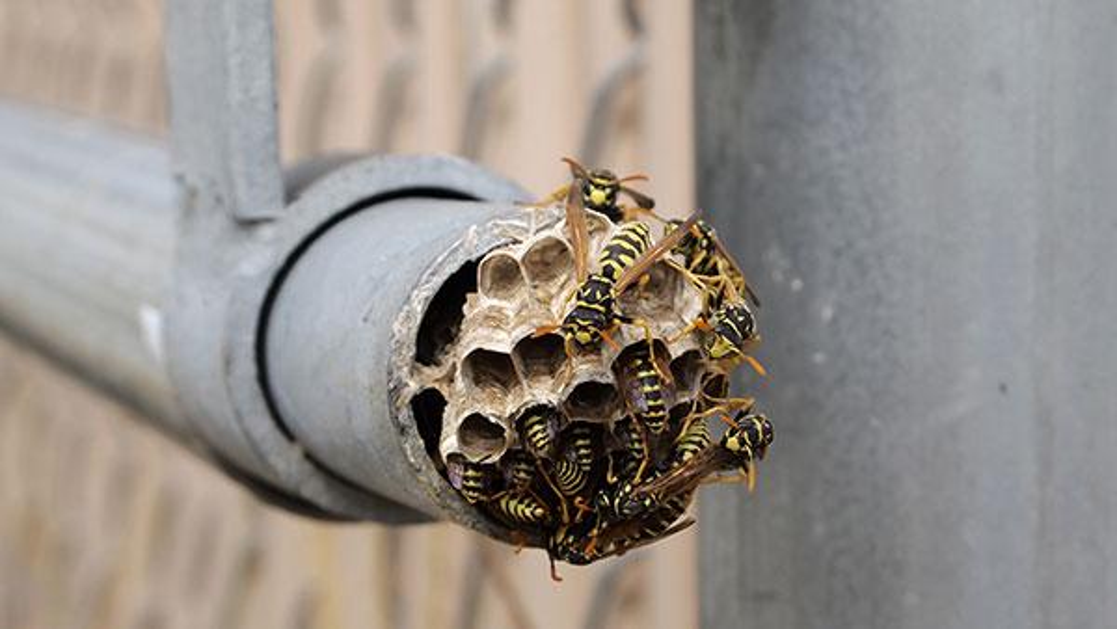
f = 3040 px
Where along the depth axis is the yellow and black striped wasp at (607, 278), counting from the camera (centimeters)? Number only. 29
